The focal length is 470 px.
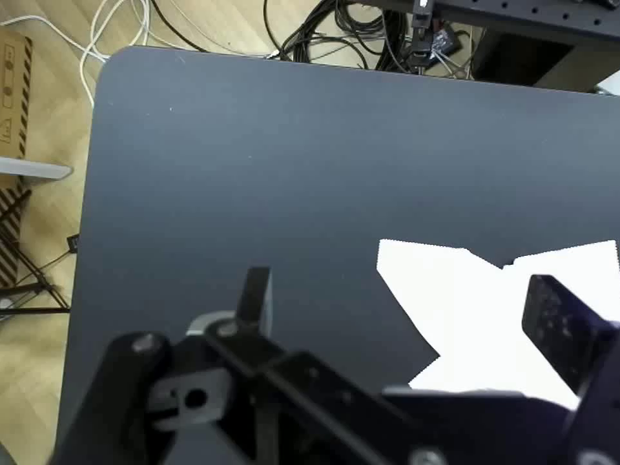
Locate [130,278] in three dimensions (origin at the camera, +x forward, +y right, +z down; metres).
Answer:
(0.588, -0.222, 0.057)

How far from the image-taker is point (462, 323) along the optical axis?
519 millimetres

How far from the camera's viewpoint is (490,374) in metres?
0.518

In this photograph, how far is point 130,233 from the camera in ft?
1.919

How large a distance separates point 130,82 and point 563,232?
520mm

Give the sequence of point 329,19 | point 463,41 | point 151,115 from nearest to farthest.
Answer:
point 151,115 < point 463,41 < point 329,19

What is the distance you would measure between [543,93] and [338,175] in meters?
0.229

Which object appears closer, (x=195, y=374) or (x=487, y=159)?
(x=195, y=374)

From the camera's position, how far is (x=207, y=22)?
149.9 centimetres

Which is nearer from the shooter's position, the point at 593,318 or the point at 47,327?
the point at 593,318

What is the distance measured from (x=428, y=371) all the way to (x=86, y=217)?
452 millimetres

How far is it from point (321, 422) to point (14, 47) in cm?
185.4

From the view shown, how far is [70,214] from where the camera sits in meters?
1.581

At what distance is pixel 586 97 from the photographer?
485 millimetres

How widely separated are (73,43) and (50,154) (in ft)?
1.230

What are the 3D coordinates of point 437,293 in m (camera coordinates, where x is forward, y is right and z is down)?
(0.522, 0.141, 0.068)

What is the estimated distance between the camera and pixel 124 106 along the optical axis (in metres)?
0.575

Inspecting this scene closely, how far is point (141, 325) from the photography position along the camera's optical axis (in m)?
0.589

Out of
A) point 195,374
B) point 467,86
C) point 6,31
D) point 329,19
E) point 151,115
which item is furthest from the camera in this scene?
point 6,31

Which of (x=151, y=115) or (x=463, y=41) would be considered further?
(x=463, y=41)

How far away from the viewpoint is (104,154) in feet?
1.916

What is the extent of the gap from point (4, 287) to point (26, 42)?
811 mm

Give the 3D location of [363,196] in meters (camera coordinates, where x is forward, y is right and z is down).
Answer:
(0.531, 0.060, -0.041)
